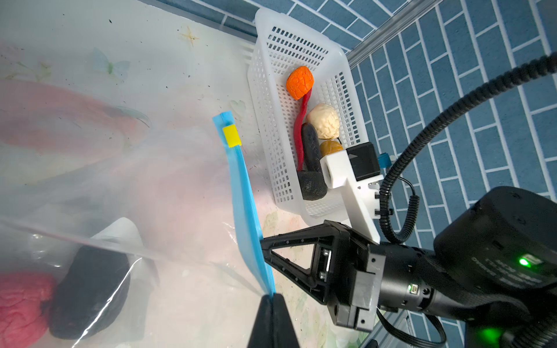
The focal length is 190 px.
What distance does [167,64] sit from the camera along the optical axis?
12.39 inches

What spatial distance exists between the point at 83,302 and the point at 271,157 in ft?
1.011

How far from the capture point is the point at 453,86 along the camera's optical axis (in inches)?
18.64

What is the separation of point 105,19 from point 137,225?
0.907ft

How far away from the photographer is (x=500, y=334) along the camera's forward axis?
0.438 feet

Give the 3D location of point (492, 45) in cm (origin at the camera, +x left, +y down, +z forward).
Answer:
(-47.2, -29.0, 41.9)

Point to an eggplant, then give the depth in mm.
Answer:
(312, 147), 410 mm

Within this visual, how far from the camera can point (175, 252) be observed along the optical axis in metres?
0.276

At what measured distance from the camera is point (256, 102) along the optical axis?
0.383 metres

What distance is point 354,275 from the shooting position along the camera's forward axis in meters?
0.147

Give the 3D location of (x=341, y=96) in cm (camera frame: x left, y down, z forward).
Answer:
(-16.5, -20.3, 45.6)

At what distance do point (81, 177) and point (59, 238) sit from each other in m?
0.067

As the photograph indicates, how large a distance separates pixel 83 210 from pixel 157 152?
4.20 inches

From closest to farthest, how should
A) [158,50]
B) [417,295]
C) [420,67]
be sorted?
1. [417,295]
2. [158,50]
3. [420,67]

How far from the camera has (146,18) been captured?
0.308 metres

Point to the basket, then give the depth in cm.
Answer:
[289,45], 38.6 cm

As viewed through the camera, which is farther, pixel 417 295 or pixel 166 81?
pixel 166 81

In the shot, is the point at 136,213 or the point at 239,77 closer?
the point at 136,213

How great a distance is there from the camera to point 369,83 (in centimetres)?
61.7
